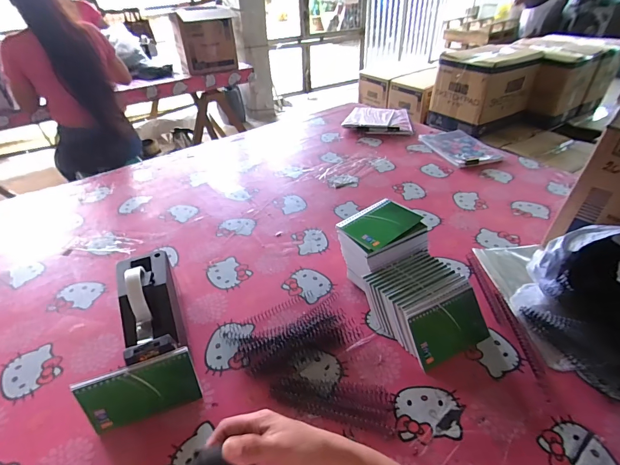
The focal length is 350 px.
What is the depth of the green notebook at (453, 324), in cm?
51.4
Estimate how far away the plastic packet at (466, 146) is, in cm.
108.3
